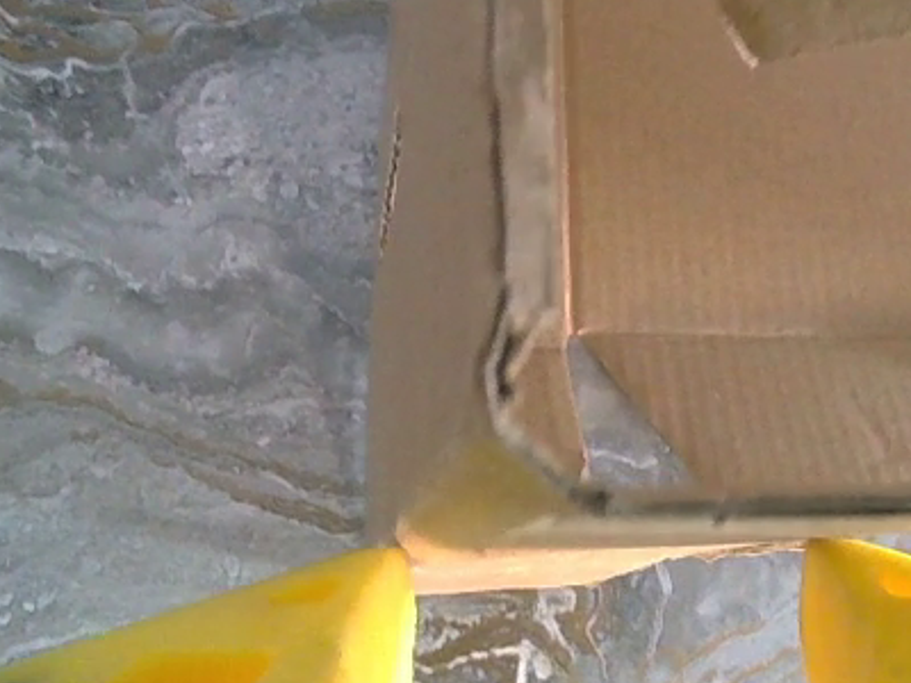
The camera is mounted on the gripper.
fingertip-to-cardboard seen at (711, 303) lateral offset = 24 mm right
